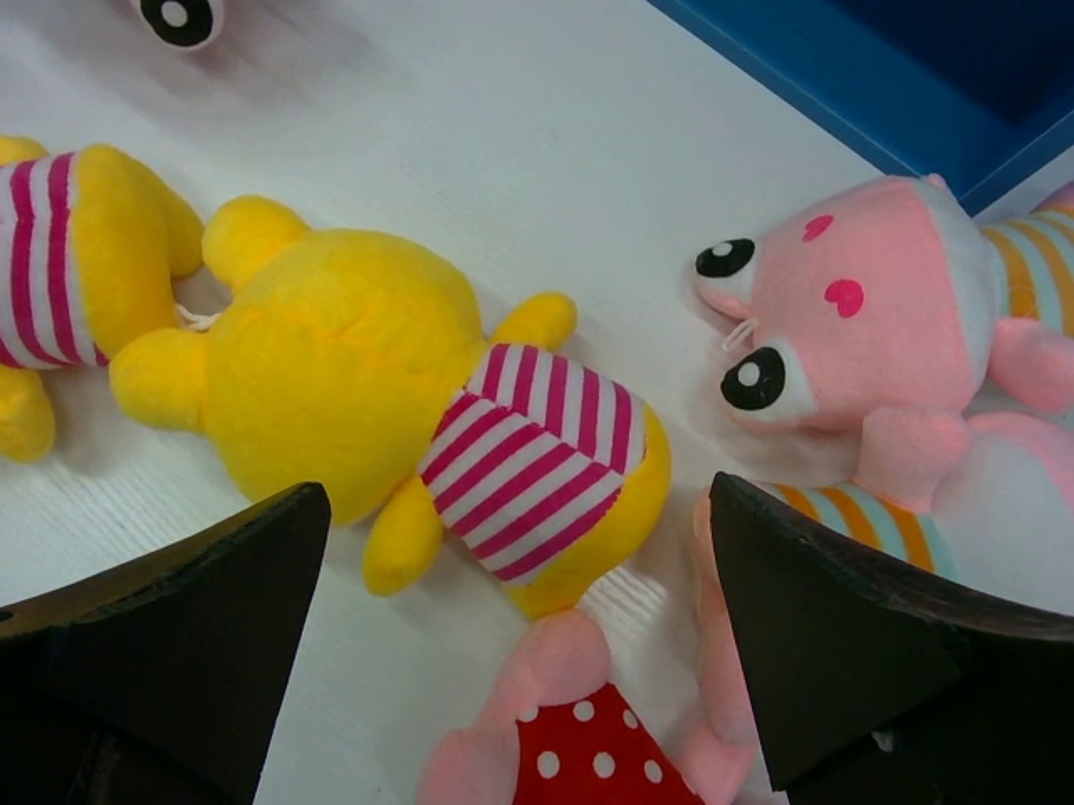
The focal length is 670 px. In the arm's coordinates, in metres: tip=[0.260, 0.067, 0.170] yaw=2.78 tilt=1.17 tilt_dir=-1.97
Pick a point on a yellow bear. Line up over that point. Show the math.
Yellow bear: pixel (348, 373)
Where the gripper would land: (507, 534)
Gap right in the picture: about -0.054 m
Gap up in the picture: about 0.051 m
Picture right, in the arm's axes = (cos(yaw), sin(yaw)) = (cos(2.78), sin(2.78)) = (-0.935, 0.354)
Picture up, in the arm's axes = (-sin(yaw), cos(yaw)) = (-0.354, -0.935)
Move = gap right * picture right + gap up * picture up = -0.054 * (-0.935, 0.354) + 0.051 * (-0.354, -0.935) = (0.032, -0.067) m
New position = tip + move = (0.260, 0.067) + (0.032, -0.067) = (0.292, 0.000) m
Distance to move = sqrt(0.032^2 + (-0.067)^2) = 0.074 m
Lined up to begin with (within 0.02 m)? 0.074 >= 0.02, so no
